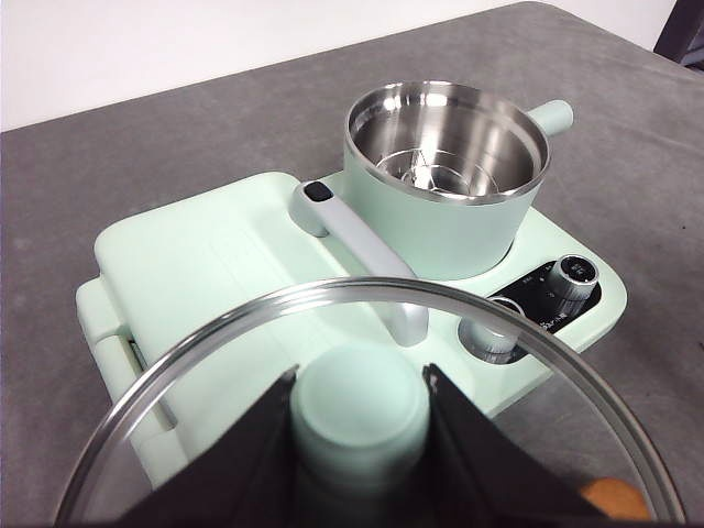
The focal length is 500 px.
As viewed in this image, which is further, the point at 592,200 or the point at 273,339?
the point at 592,200

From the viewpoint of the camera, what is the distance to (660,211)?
564 millimetres

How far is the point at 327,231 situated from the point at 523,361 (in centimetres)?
16.5

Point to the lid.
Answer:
[199, 364]

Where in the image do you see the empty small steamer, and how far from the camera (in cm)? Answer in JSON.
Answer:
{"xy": [446, 177], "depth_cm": 45.0}

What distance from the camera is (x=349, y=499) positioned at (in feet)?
0.33

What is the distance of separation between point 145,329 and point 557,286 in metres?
0.29

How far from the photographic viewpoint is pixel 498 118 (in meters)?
0.42

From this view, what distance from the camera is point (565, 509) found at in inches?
2.67

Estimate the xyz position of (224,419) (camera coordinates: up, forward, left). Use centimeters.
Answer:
(-8.5, 27.4, 7.4)

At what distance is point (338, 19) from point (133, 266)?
0.56 metres

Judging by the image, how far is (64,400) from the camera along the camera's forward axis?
36.3cm

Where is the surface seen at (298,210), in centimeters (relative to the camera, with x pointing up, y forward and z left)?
(4.0, 36.7, 4.5)

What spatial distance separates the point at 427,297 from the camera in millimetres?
180

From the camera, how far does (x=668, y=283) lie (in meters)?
0.49

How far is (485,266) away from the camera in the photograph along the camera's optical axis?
395 mm

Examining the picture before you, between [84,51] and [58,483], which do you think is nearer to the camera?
[58,483]

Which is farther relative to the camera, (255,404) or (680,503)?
(680,503)

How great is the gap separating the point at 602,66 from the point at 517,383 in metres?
0.67
